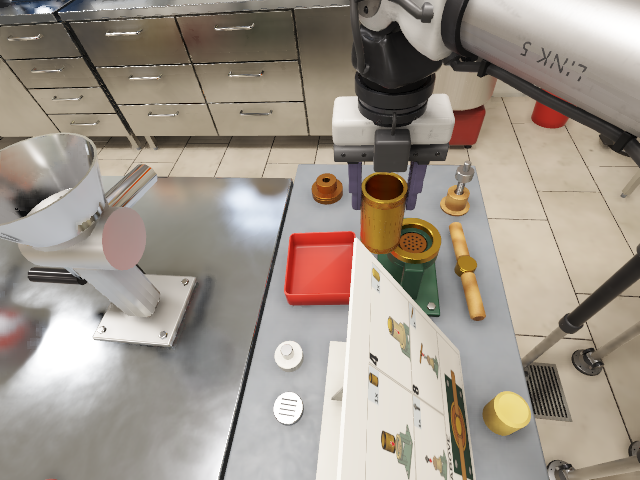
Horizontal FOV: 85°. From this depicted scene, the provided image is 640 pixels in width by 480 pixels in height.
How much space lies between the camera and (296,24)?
1634 millimetres

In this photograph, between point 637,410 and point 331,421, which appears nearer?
point 331,421

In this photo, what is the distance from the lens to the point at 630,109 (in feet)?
0.494

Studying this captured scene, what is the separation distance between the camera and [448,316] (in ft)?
1.815

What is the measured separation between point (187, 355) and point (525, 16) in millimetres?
573

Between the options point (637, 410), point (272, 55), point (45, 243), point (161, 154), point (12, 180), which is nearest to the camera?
point (45, 243)

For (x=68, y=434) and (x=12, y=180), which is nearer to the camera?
(x=12, y=180)

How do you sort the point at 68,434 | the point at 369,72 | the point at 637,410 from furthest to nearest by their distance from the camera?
the point at 637,410 → the point at 68,434 → the point at 369,72

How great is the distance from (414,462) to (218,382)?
32.2cm

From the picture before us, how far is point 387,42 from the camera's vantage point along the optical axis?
0.256m

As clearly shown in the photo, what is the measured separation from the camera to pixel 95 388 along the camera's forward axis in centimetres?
53.1

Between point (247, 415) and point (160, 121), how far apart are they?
2.137m

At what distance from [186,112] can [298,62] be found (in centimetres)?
77.2

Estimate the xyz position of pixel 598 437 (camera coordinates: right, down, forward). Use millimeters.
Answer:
(939, 666, 1168)

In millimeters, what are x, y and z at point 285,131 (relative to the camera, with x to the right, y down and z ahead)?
(-210, -661, 2112)

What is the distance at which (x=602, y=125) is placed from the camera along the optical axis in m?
0.175

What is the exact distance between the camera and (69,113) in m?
2.209

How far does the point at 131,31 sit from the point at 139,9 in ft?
0.502

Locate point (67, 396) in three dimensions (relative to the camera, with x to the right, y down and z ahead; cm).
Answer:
(-38.4, 23.8, 52.7)

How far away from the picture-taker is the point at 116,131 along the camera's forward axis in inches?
89.17

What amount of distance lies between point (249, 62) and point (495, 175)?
58.52 inches

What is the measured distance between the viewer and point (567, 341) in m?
1.372

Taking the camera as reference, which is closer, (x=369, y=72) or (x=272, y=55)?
(x=369, y=72)
